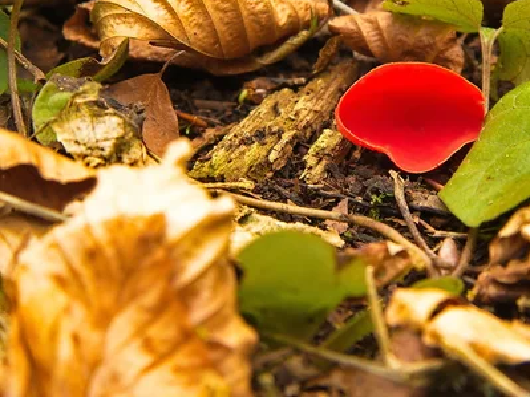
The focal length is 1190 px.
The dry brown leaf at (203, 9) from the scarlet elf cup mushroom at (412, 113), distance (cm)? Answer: 6 centimetres
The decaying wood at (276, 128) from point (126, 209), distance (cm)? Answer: 8 centimetres
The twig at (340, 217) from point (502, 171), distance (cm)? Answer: 4 centimetres
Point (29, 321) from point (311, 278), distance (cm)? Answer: 6 centimetres
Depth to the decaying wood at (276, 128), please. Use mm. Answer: 317 millimetres
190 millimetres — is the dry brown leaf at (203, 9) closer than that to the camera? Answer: no
